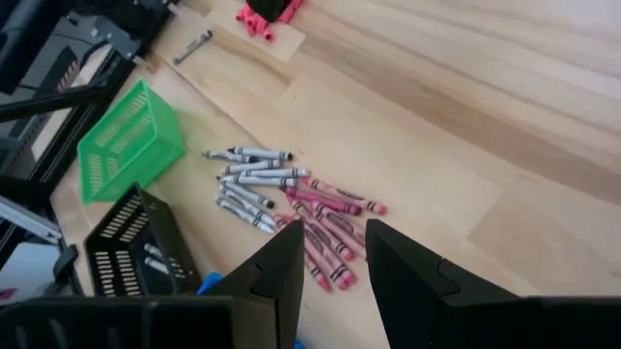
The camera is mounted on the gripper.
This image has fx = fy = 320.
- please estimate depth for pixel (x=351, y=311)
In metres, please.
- 0.263 metres
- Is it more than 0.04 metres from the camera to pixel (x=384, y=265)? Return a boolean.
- true
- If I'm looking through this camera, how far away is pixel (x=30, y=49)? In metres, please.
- 0.782 metres
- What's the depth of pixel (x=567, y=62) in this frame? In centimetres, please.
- 23.7 centimetres
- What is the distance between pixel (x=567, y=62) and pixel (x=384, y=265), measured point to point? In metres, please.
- 0.257 metres
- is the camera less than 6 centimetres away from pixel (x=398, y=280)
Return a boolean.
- false
